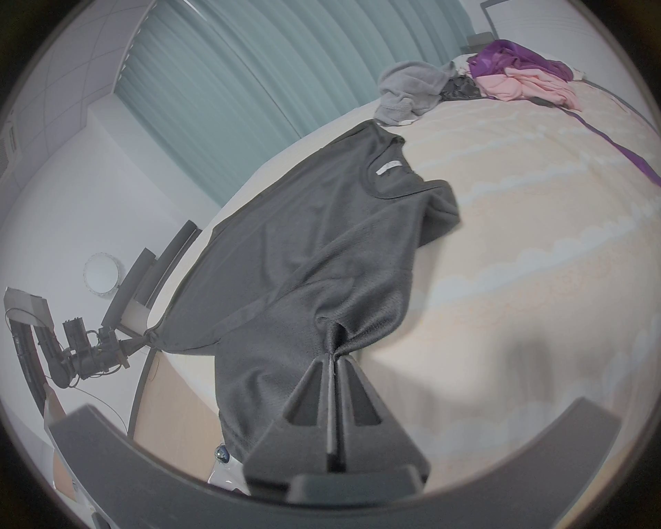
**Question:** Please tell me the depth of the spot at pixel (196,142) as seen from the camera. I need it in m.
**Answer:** Approximately 1.480 meters.

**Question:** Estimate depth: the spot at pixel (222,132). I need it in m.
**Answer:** Approximately 1.402 meters.

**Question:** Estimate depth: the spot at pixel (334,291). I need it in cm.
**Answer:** Approximately 11.7 centimeters.

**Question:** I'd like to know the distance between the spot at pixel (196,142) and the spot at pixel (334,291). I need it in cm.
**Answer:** Approximately 249.6 centimeters.

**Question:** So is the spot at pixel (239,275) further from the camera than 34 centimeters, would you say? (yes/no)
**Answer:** No.

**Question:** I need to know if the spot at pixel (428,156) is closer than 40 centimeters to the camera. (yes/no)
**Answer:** Yes.

